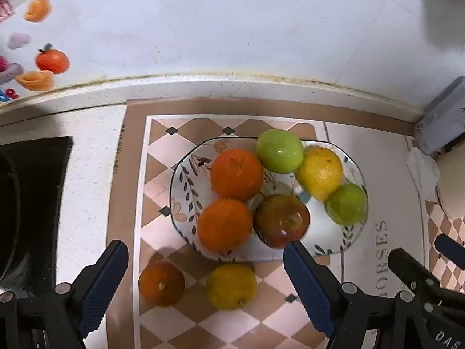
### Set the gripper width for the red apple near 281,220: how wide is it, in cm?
6.1

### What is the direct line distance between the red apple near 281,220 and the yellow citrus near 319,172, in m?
0.079

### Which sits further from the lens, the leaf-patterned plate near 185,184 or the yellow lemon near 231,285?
leaf-patterned plate

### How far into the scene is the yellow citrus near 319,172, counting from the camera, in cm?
24.2

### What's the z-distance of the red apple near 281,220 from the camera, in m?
0.223

